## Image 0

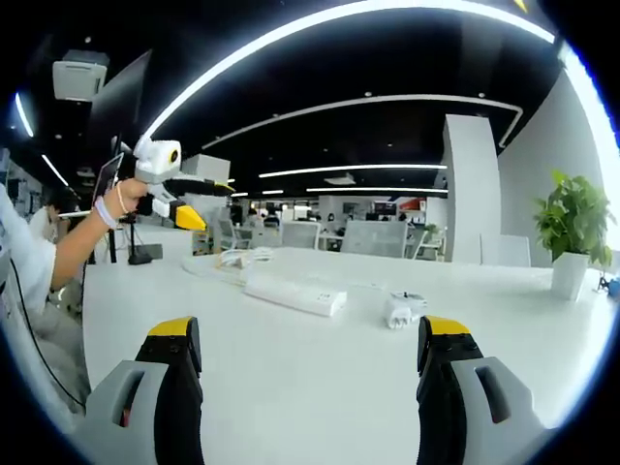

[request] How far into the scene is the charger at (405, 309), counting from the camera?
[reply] 28.0 centimeters
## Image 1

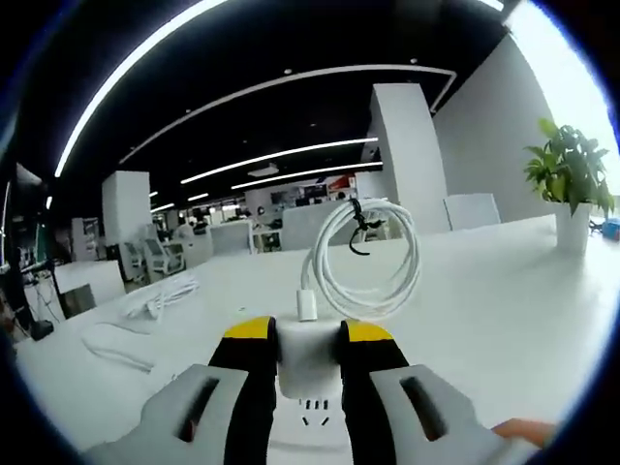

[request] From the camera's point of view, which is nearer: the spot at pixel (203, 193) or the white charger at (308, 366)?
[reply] The white charger at (308, 366)
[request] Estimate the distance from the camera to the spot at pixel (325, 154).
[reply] 438.9 centimeters
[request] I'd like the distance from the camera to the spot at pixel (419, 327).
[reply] 21.2 centimeters
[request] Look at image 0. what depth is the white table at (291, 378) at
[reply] 17.5 centimeters
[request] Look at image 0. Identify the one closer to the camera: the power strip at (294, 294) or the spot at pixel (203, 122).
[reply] The power strip at (294, 294)
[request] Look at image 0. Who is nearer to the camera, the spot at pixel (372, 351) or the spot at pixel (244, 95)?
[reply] The spot at pixel (372, 351)
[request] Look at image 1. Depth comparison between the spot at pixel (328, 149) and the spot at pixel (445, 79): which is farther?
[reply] The spot at pixel (328, 149)
